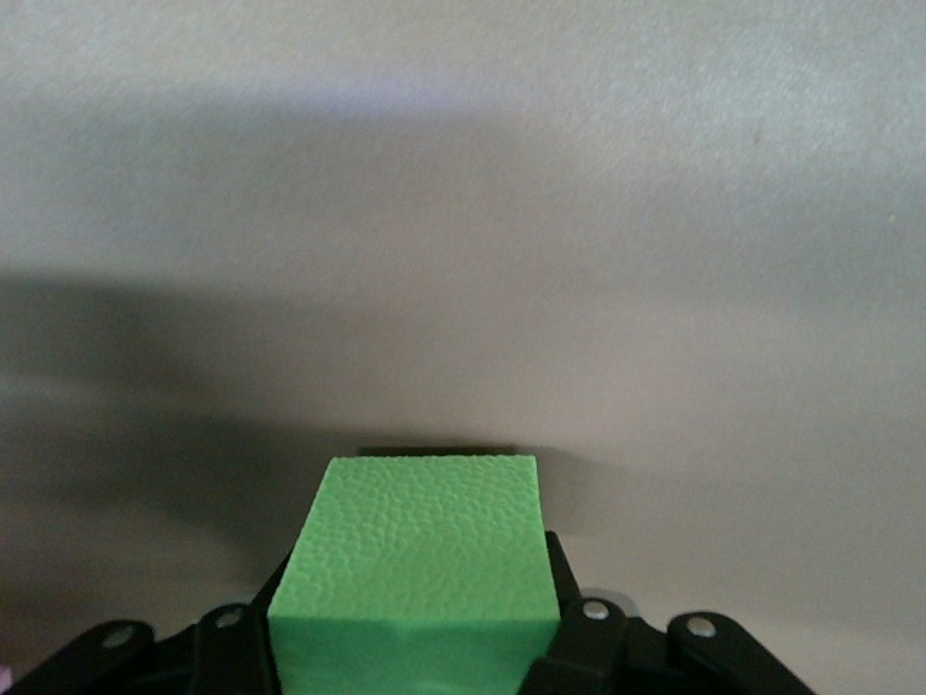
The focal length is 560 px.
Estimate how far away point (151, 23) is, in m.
0.134
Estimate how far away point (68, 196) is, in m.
0.150
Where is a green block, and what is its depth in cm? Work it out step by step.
Pixel: (415, 590)
Edge pixels: (284, 575), (550, 575)
Size in the image = 550 - 284 = 266 px
True size ≈ 5.8 cm
Depth = focal length * true size / size in the image = 560 * 5.8 / 266 = 12.2 cm
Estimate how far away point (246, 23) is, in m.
0.132
